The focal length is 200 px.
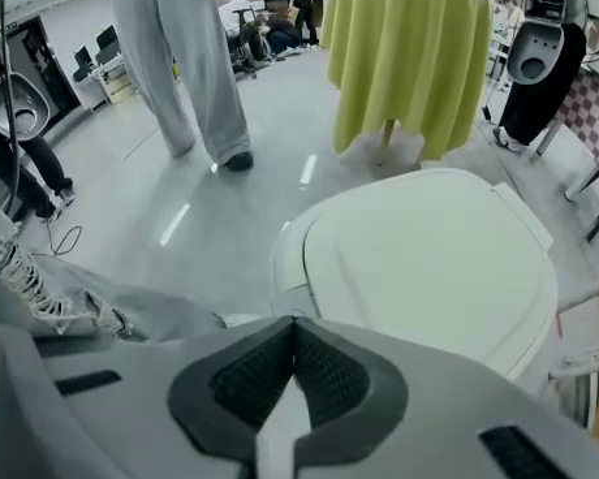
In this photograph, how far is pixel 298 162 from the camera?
0.868m

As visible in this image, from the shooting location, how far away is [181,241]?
0.699 metres

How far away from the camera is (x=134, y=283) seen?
62.3 cm

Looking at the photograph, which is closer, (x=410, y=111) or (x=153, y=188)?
(x=410, y=111)

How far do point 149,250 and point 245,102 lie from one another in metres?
1.340

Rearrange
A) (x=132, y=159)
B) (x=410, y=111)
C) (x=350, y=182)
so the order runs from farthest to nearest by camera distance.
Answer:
(x=132, y=159) → (x=350, y=182) → (x=410, y=111)

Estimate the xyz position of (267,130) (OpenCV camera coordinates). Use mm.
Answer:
(-188, -639, 1042)

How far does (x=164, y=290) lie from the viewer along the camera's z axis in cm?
60.3

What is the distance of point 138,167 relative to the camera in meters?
0.992

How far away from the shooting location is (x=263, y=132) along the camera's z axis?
1041 millimetres

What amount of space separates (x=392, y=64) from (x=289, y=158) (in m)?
0.583

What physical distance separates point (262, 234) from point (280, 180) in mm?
277

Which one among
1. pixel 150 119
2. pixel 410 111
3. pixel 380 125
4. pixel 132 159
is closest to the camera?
pixel 410 111

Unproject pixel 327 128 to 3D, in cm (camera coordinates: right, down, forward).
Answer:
(16.3, -63.5, 101.0)

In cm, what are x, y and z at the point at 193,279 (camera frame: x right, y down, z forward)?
(-36.2, 14.0, 62.0)

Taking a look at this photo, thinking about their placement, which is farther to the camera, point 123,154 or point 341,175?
point 123,154

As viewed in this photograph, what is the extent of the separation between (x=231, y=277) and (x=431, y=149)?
0.874 meters

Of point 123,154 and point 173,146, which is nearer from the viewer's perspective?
point 173,146

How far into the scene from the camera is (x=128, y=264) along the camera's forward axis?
65.7 cm

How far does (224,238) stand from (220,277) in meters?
0.149

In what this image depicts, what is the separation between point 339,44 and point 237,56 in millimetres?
2052

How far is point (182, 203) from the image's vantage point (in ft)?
2.609

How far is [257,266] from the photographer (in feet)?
2.062
